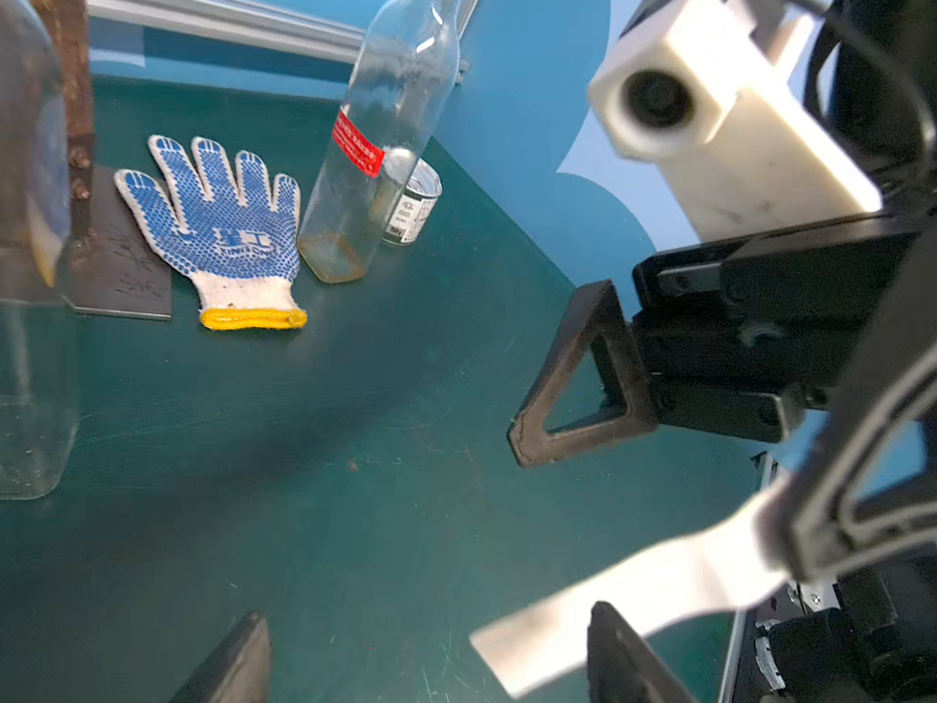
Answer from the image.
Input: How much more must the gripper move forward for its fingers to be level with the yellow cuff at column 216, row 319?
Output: Roughly 22.3 centimeters.
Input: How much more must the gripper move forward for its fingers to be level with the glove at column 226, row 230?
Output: Roughly 30.1 centimeters.
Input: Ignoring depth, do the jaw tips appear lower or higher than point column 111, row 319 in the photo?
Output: The jaw tips are lower in the photo.
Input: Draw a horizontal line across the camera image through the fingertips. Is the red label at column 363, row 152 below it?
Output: No.
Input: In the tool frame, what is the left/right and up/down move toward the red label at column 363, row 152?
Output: The alignment correction needed for the red label at column 363, row 152 in the end effector's frame is 4.6 centimeters left and 5.8 centimeters up.
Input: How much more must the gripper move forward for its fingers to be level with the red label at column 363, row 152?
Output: Roughly 28.5 centimeters.
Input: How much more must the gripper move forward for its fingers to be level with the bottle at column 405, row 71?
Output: Roughly 27.4 centimeters.
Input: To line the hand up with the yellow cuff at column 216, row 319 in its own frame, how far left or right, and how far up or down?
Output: In the gripper's own frame, pointing the fingers straight at the yellow cuff at column 216, row 319 calls for a shift of 14.3 centimeters left and 3.4 centimeters down.
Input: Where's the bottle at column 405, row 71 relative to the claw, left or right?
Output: The bottle at column 405, row 71? left.
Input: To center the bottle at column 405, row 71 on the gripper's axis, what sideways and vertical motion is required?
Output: To line the gripper up with the bottle at column 405, row 71 in its own frame, it should move 1.6 centimeters left and 10.3 centimeters up.
